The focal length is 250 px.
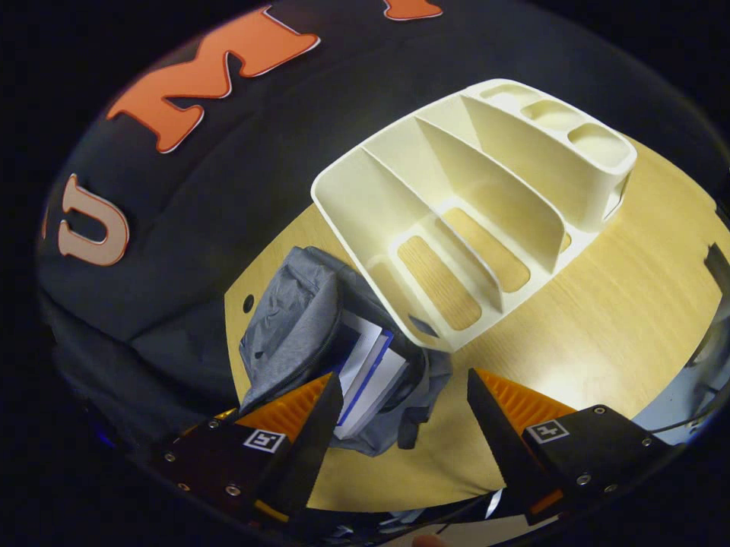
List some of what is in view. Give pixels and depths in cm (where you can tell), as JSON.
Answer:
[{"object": "schoolbag", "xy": [294, 319]}, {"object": "bookshelf", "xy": [468, 205], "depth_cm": 33.8}]

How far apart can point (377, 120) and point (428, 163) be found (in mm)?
246

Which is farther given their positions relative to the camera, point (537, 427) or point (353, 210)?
point (353, 210)

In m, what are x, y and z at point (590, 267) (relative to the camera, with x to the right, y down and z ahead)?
(0.278, -0.012, 0.206)

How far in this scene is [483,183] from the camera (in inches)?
9.70

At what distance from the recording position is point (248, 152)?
383mm

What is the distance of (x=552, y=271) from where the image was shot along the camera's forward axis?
9.17 inches

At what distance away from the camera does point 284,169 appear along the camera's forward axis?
0.46m

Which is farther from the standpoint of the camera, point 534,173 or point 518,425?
point 534,173

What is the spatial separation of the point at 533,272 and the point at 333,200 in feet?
0.91

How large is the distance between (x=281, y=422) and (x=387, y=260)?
31.5cm

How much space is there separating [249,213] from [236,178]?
10.8cm

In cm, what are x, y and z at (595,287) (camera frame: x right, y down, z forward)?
(27.6, 1.7, 19.4)

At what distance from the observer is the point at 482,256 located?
0.30m

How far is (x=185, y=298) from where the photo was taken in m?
0.61

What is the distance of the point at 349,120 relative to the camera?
411 millimetres

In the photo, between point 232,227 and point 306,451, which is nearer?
point 306,451

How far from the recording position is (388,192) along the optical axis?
1.063 ft
